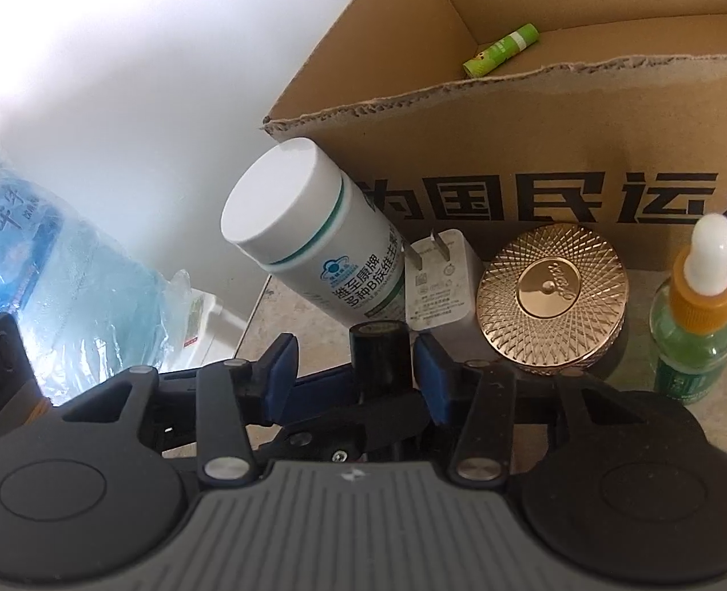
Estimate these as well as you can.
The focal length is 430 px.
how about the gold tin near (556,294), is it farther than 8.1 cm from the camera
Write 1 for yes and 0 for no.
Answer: 1
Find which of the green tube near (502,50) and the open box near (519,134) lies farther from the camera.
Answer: That would be the green tube.
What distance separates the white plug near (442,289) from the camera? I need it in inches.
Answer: 6.5 in from the camera.
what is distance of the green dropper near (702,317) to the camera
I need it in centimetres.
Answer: 8.1 cm or so.
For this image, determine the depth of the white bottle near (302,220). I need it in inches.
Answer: That's 5.8 in.
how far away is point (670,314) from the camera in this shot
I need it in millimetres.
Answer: 93 mm or so.
